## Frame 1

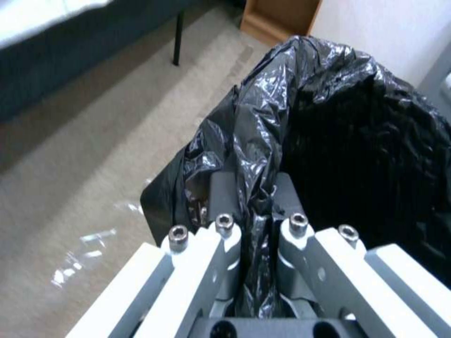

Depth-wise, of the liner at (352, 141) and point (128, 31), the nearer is the liner at (352, 141).
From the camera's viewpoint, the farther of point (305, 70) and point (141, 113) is point (141, 113).
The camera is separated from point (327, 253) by eight centimetres.
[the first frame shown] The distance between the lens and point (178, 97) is eighty-four centimetres.
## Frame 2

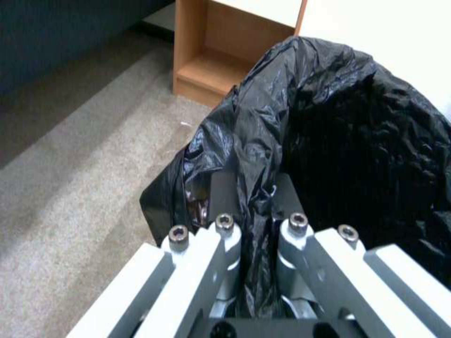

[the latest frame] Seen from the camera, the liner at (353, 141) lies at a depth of nineteen centimetres.
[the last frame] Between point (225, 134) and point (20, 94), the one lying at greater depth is point (20, 94).
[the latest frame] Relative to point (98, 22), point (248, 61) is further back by forty-eight centimetres.
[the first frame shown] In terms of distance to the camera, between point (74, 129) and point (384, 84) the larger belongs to point (74, 129).
